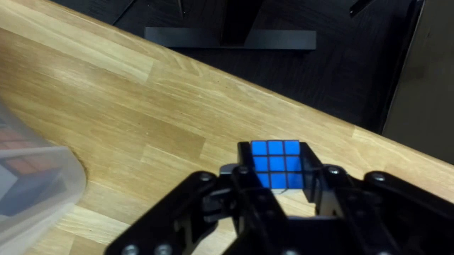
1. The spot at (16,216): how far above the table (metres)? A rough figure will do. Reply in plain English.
Its height is 0.10 meters.
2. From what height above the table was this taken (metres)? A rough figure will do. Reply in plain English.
It's 0.26 meters up.
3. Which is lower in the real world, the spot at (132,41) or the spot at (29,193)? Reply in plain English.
It's the spot at (132,41).
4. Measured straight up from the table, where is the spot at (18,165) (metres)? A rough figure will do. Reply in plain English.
Its height is 0.08 meters.
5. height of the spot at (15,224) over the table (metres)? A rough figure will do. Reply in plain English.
It's 0.11 meters up.
